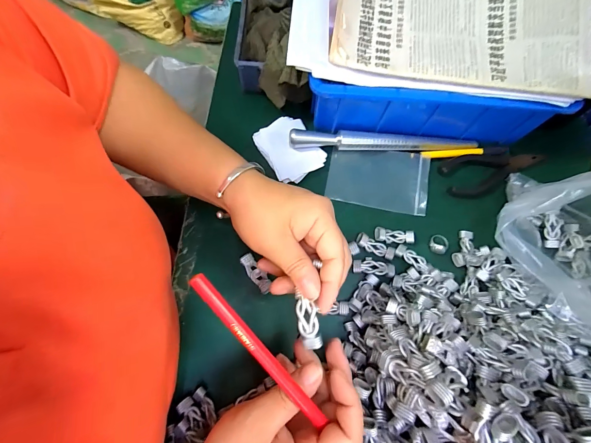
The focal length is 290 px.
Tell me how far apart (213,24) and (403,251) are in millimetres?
1326

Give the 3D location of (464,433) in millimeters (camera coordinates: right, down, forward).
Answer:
(104, 131, 182)

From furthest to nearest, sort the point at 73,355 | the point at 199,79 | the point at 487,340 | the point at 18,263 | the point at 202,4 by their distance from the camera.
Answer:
the point at 202,4
the point at 199,79
the point at 487,340
the point at 73,355
the point at 18,263

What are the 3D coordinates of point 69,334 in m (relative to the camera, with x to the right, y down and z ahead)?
(-0.126, 0.063, 0.164)

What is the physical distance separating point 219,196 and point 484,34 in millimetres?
323

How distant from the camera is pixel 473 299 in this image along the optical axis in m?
0.294

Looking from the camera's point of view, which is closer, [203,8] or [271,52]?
[271,52]

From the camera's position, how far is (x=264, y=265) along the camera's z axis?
0.782 ft

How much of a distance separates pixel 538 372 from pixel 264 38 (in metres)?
0.423

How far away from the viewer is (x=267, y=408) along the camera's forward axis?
0.189 meters

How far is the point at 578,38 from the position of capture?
0.291 m

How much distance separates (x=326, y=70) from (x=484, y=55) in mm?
163

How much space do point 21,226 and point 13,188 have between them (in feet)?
0.060

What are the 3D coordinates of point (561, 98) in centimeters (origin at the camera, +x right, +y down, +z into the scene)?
(26.6, -12.3, 29.4)

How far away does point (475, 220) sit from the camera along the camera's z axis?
0.352 meters

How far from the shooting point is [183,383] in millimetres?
285

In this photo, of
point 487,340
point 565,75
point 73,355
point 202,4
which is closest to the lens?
point 73,355

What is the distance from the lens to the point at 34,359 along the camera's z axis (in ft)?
0.487

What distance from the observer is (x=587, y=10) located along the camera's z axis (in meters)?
0.295

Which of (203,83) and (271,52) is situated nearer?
(271,52)

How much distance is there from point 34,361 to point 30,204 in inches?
3.11

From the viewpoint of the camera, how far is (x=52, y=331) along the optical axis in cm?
15.6
